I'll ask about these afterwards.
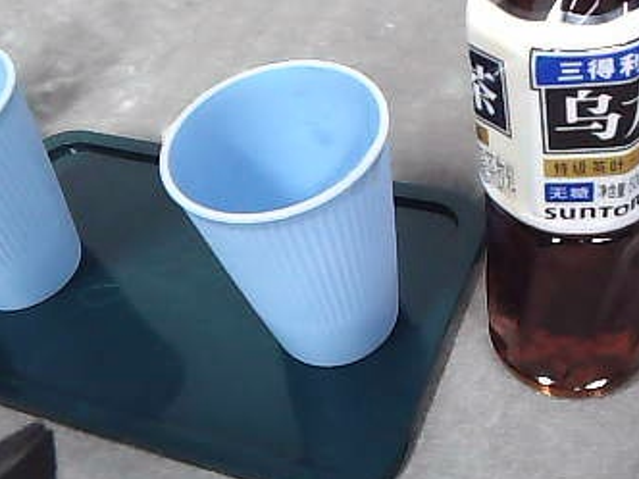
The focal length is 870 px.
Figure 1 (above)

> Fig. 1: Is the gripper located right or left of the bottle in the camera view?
Left.
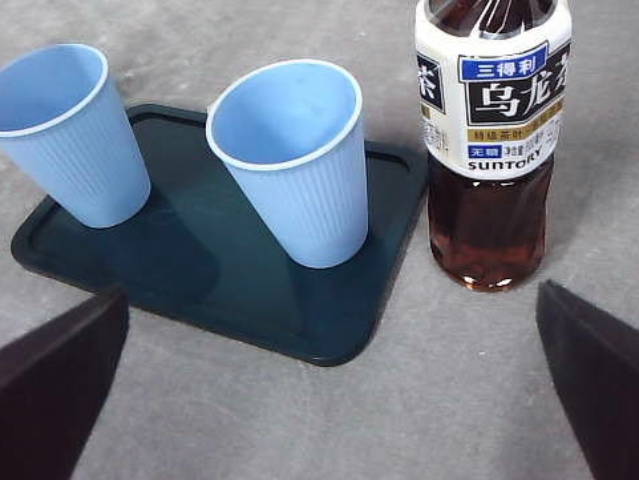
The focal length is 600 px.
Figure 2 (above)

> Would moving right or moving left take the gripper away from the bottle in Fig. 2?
Left.
